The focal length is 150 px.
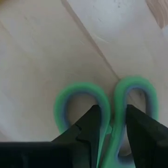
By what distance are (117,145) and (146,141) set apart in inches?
1.79

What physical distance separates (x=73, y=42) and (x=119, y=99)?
4.9 centimetres

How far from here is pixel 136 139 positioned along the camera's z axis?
75 mm

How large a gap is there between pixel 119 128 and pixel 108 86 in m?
0.030

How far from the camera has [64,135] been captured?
0.065m

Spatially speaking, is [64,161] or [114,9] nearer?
[64,161]

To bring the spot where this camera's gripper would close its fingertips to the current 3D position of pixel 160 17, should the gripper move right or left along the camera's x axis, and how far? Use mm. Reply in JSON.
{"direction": "right", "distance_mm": 32}

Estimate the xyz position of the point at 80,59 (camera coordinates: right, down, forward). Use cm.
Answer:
(-0.2, -1.7, 10.6)

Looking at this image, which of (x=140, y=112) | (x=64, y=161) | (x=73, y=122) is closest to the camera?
(x=64, y=161)

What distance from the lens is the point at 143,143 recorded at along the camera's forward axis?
0.066 m

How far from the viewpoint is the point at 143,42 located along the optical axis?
0.338 ft

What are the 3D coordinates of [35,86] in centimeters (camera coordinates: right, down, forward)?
(-3.3, 0.1, 10.9)

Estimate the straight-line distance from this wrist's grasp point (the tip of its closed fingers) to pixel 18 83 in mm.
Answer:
68

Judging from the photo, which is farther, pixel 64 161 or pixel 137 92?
pixel 137 92

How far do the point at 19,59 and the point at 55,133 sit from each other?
0.058m

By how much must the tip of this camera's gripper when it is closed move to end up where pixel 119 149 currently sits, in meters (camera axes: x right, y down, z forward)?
(0.007, 0.031, 0.005)

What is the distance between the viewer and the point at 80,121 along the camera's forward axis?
78 millimetres

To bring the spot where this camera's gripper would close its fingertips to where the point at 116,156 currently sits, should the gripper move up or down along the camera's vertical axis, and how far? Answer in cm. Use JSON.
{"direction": "down", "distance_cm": 3.3}

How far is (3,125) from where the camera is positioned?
0.378ft

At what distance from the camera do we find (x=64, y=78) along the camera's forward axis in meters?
0.108

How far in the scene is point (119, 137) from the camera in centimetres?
10.3

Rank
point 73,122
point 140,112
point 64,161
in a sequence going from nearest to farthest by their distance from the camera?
point 64,161 → point 140,112 → point 73,122

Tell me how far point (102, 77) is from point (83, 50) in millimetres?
23

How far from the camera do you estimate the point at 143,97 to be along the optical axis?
10.5cm

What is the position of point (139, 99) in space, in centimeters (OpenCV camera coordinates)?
(3.9, 1.1, 10.5)

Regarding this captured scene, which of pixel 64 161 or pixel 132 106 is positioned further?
pixel 132 106

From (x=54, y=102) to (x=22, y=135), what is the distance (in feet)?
0.118
